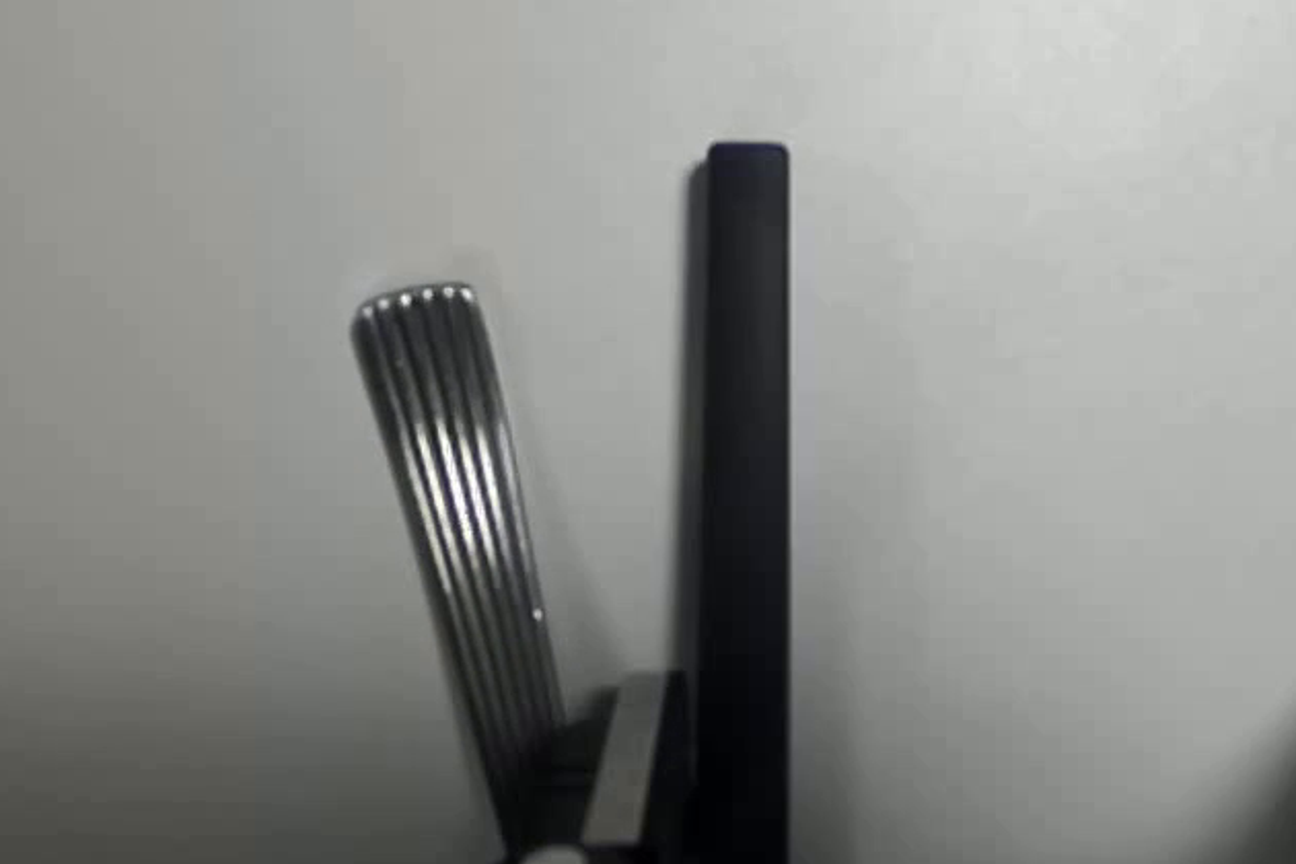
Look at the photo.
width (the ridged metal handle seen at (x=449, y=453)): 13 millimeters
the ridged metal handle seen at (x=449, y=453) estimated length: 55 millimeters
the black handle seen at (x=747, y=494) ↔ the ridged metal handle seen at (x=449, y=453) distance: 34 millimeters
